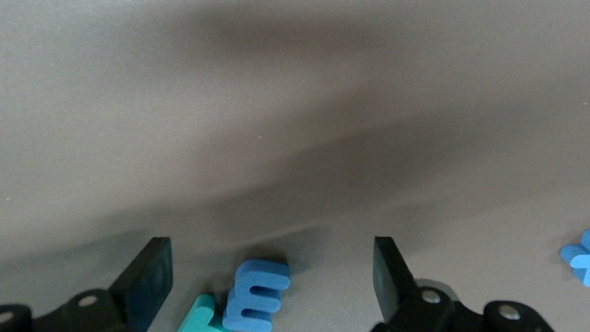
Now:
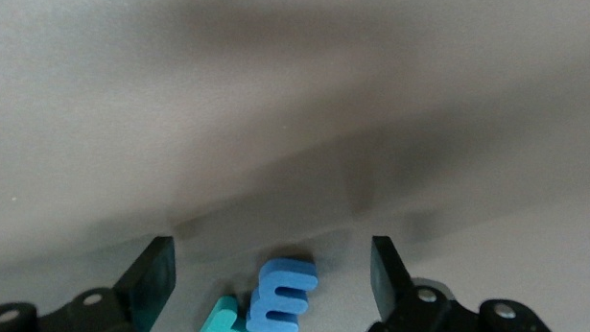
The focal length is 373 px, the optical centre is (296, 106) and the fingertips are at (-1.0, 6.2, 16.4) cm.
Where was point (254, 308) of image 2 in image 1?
[230, 306]
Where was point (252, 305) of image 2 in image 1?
[229, 303]
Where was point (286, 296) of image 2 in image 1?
[260, 294]
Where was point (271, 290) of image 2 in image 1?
[247, 289]
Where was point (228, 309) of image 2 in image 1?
[206, 306]
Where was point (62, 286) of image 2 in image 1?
[59, 283]
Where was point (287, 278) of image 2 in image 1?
[261, 278]
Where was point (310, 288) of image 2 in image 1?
[283, 288]
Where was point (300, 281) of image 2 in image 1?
[274, 281]
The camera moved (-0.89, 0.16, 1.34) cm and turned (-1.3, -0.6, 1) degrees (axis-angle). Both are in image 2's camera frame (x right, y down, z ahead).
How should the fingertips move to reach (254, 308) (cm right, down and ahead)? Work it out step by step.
Match in image 1: (230, 306)
Lens distortion: small
With the camera's turn undone = (230, 306) rotated by (1.3, 0.6, -1) degrees = (238, 296)
Parallax in x = 238 − 254 = -16 px
Pixels from centre = 238 − 296 = -58 px
Depth = (focal length × move right − pixels from centre × move ahead) / parallax = (373 × (-0.89) − (-58) × 1.34) / (-16) = (-331.97 − (-77.72)) / (-16) = -254.25 / (-16) = 15.9 cm
Right of the camera = (x − centre x) × depth / focal length = (254 − 296) × 15.9 / 373 = -1.8 cm
Down from the camera = (y − centre y) × depth / focal length = (308 − 106) × 15.9 / 373 = 8.6 cm
From the fingertips = (right, down, depth) − fingertips = (-1.8, 8.6, 15.9) − (-1.0, 6.2, 16.4) = (-0.8, 2.4, -0.5) cm
Would closing now pinch that exact spot? no
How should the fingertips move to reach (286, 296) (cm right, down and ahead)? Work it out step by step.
Match in image 1: (260, 294)
Lens distortion: small
With the camera's turn undone = (260, 294) rotated by (1.3, 0.6, -1) degrees = (267, 284)
Parallax in x = 267 − 286 = -19 px
Pixels from centre = 267 − 296 = -29 px
Depth = (focal length × move right − pixels from centre × move ahead) / parallax = (373 × (-0.89) − (-29) × 1.34) / (-19) = (-331.97 − (-38.86)) / (-19) = -293.11 / (-19) = 15.4 cm
Right of the camera = (x − centre x) × depth / focal length = (286 − 296) × 15.4 / 373 = -0.4 cm
Down from the camera = (y − centre y) × depth / focal length = (296 − 106) × 15.4 / 373 = 7.8 cm
From the fingertips = (right, down, depth) − fingertips = (-0.4, 7.8, 15.4) − (-1.0, 6.2, 16.4) = (0.6, 1.6, -1.0) cm
Would closing now pinch that exact spot? maybe
